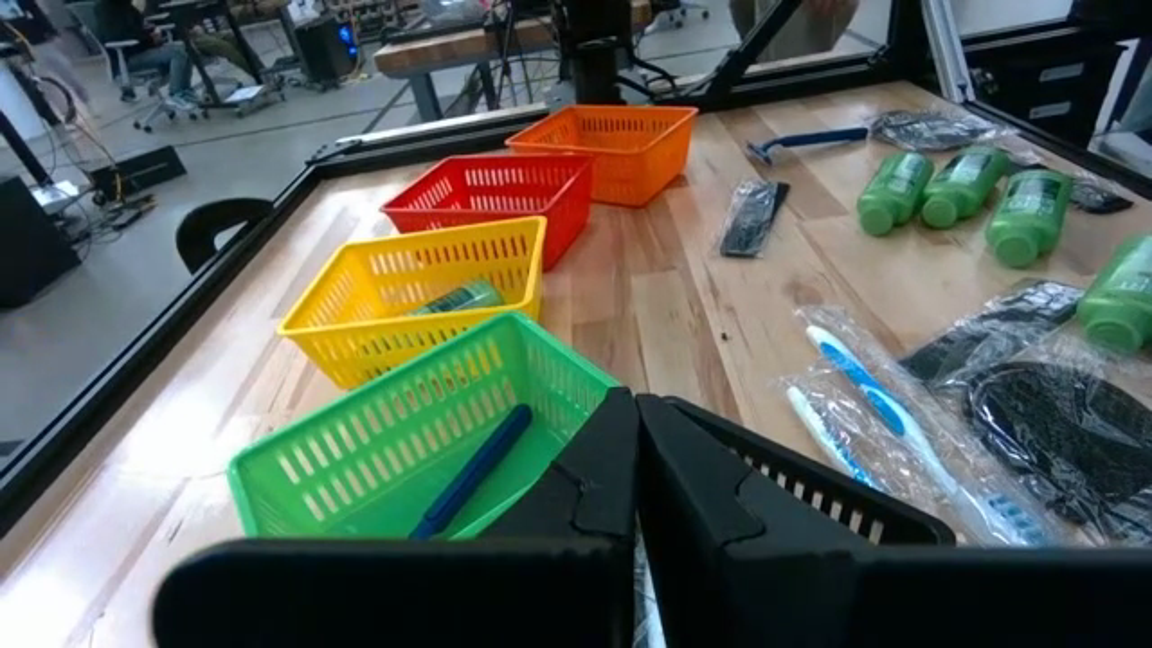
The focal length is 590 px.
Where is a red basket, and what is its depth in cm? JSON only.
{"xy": [474, 189], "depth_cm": 63.8}
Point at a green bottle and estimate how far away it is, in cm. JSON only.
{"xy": [886, 206], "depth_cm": 45.2}
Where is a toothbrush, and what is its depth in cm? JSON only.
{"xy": [990, 512], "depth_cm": 25.1}
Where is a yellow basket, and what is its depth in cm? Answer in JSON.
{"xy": [386, 276], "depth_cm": 49.4}
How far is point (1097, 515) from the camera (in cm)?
24.8
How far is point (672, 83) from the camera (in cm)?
80.9
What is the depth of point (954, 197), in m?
0.444
